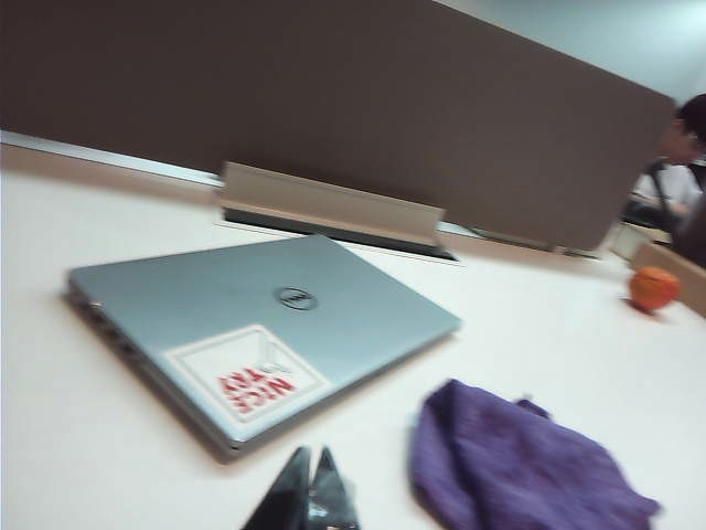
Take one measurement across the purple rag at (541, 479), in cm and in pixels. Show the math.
Actual size ≈ 18.1 cm
Opposite edges: (413, 443), (655, 512)
Size in the image = √((655 − 413)² + (512 − 443)²) = 252 px
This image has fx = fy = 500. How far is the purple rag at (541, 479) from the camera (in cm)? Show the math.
Distance from the camera = focal length × actual size / size in the image = 500 × 18.1 / 252 = 35.9 cm
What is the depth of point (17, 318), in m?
0.373
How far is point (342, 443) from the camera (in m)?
0.360
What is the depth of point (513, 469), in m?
0.361
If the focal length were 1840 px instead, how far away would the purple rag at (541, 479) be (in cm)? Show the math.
Distance from the camera = focal length × actual size / size in the image = 1840 × 18.1 / 252 = 132.2 cm
